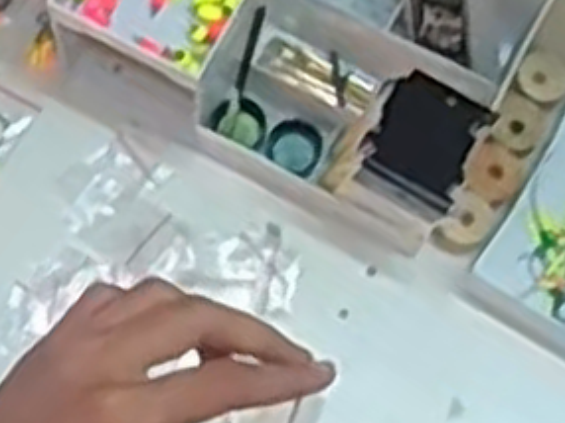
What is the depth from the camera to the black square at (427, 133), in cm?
67.6
